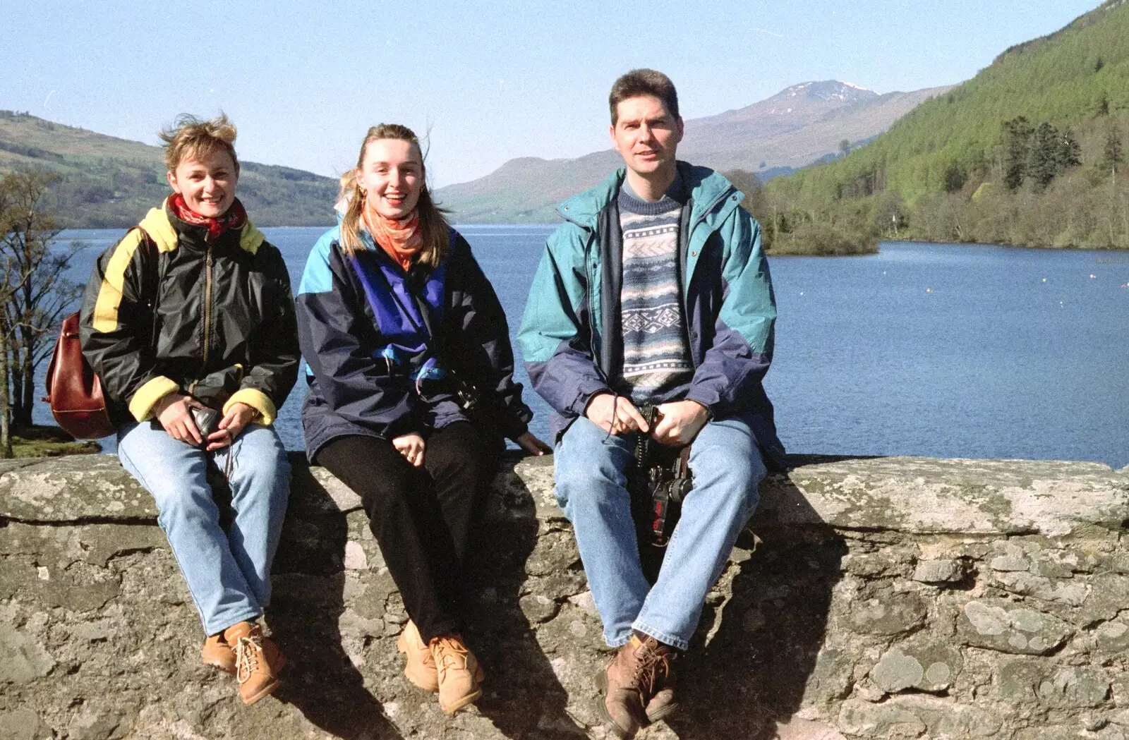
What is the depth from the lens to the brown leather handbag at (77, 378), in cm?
327.1
